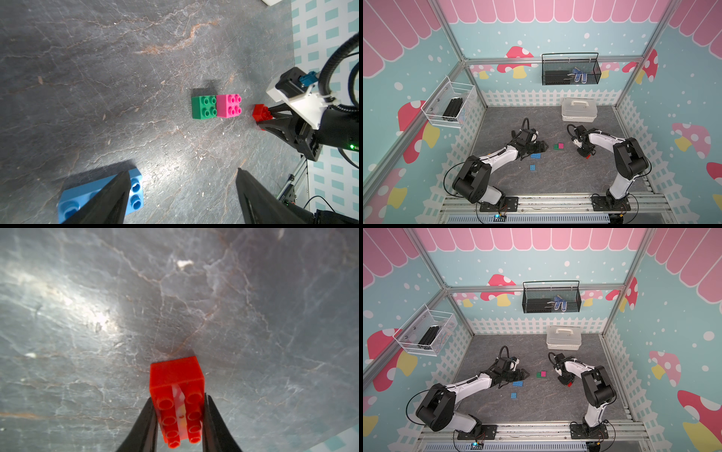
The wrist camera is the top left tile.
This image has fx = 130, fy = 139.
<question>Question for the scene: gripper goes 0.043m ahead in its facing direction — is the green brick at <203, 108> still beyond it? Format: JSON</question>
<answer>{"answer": true}</answer>
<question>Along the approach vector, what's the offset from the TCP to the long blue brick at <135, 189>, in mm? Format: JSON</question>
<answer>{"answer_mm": 15}</answer>
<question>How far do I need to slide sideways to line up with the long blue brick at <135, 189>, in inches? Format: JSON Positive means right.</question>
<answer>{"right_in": -1.8}</answer>
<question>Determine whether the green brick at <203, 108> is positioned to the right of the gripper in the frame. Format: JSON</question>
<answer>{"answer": true}</answer>
